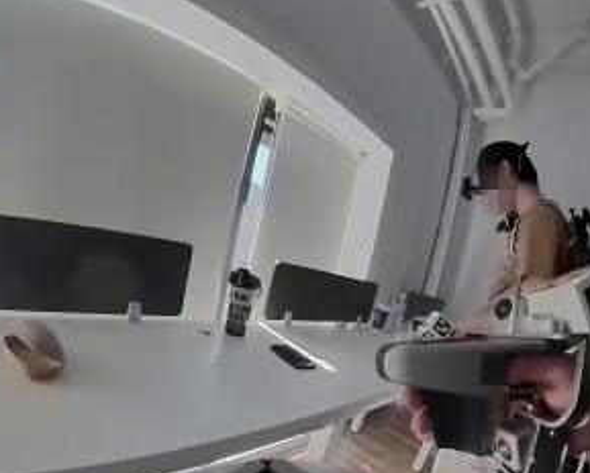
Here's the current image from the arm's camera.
> How far are the point at <290, 217> and the point at <331, 290> from each other (metres)?
0.42 metres
> distance from camera to the point at <488, 107> (metres)?
2.79 metres
> Please report the distance between the lens and the point at <503, 390>. I need it in metres.
0.15 metres
> I'd like the distance from the camera to the point at <331, 290>. I need it in metres.
1.42 metres
> the depth at the point at <456, 172> (metres)?
2.73 metres
> Can you tell if the point at <239, 221> is closer to the camera than the point at <290, 217>?
Yes
> How distant is the point at <256, 92> from the point at <503, 390> (metres)?
1.40 metres
> Please compute the straight-line distance between the point at <456, 172> and the point at <239, 221>. I need it in metres.
2.27 metres
